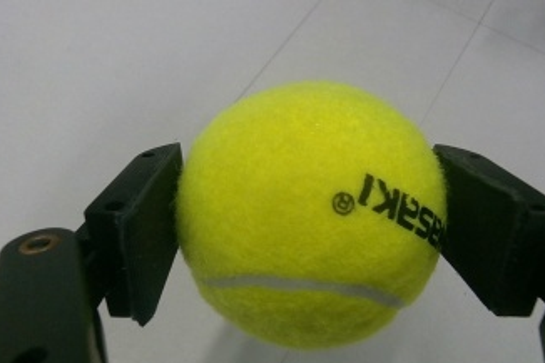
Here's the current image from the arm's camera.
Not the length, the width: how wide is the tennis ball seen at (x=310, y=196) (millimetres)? Around 69 millimetres.
